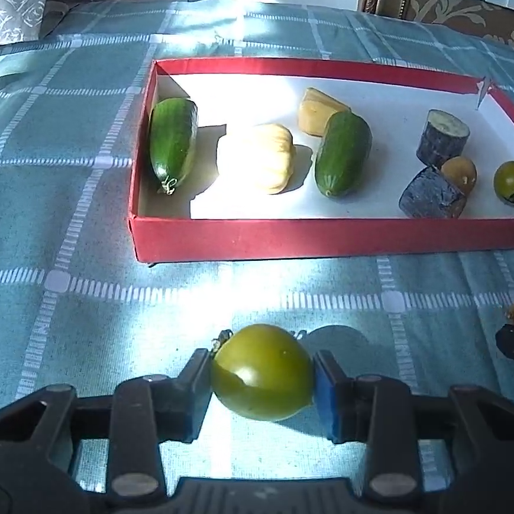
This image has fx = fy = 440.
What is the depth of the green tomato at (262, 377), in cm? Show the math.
Actual span ≈ 3.2 cm
Endpoints: (262, 323), (262, 419)
Span in pixels = 419 - 323 = 96 px
Distance from the camera = focal length · actual span / span in pixels = 440 · 3.2 / 96 = 14.7 cm
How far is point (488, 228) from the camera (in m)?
0.243
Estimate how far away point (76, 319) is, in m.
0.202
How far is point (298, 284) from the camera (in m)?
0.236
